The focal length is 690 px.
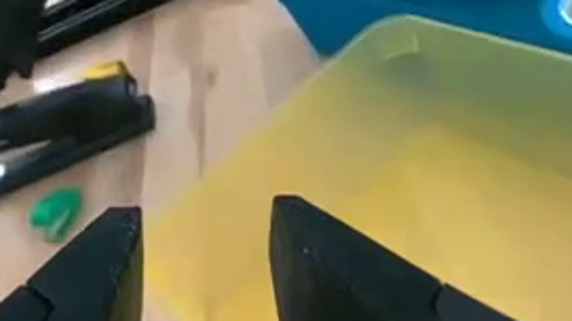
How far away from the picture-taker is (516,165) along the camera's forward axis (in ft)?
1.176

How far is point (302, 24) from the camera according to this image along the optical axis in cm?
47.3

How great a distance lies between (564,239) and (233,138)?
20.4 centimetres

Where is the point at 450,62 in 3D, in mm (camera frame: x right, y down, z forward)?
(77, -48, 353)

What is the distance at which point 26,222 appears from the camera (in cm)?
47.2

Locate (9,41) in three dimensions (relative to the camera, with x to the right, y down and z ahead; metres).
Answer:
(-0.178, -0.077, 0.415)

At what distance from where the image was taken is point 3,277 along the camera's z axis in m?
0.438

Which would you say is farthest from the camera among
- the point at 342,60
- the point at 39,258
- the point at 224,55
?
the point at 224,55

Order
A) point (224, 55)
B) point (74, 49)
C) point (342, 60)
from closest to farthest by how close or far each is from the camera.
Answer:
point (342, 60), point (224, 55), point (74, 49)

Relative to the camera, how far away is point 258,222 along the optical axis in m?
0.353

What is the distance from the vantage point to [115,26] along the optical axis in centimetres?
64.2

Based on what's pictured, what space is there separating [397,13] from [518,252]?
13.7 centimetres

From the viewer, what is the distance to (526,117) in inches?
13.35

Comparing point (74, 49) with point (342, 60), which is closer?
point (342, 60)

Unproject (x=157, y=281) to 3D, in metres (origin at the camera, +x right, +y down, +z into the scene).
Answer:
(-0.060, 0.056, 0.314)

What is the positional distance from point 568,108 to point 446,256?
8.2cm

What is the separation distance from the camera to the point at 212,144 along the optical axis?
1.498ft

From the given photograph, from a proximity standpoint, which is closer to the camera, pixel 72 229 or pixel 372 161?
pixel 372 161

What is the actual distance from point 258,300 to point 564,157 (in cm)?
15.5

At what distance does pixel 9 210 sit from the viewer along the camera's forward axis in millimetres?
490

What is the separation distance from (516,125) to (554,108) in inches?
1.15

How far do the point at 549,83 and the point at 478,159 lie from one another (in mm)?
66

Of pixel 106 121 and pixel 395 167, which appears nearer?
pixel 395 167
